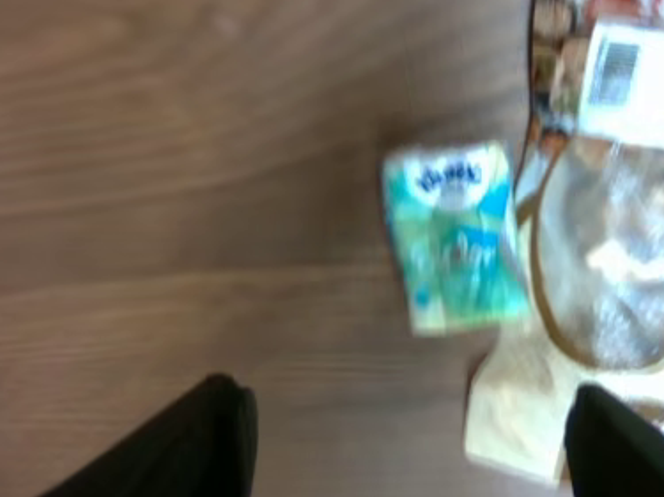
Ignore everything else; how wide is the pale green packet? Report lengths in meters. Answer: Around 0.047m
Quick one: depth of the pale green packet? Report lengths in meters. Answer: Around 0.225m
